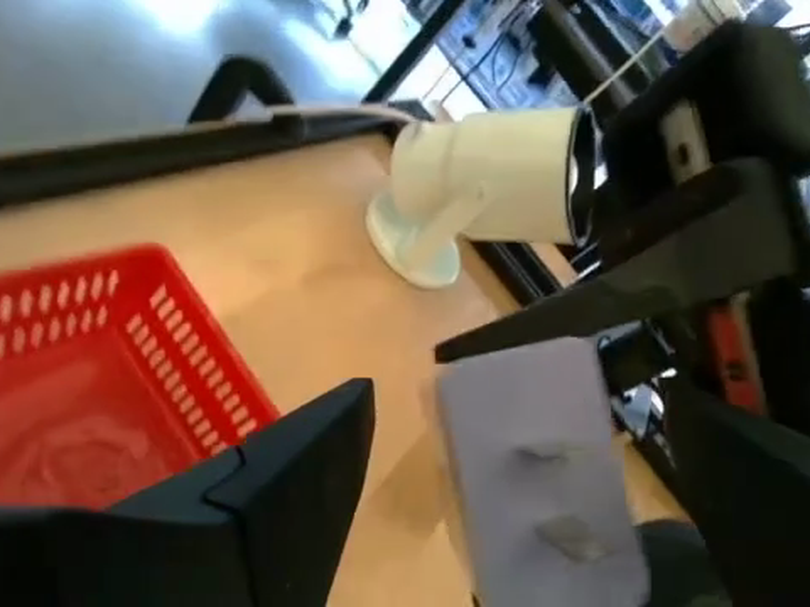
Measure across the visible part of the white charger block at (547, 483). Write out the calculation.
True size ~ 2.8 cm
Edge pixels: (458, 504), (622, 466)
Size in pixels = sqrt((622 - 458)**2 + (504 - 466)**2) = 168 px
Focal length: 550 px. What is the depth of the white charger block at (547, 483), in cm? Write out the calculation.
Distance = focal length * true size / size in pixels = 550 * 2.8 / 168 = 9.2 cm
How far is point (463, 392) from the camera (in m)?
0.093
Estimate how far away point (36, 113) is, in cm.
124.6
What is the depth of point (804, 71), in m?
0.134
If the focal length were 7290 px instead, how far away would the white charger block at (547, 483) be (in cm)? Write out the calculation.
Distance = focal length * true size / size in pixels = 7290 * 2.8 / 168 = 121.5 cm
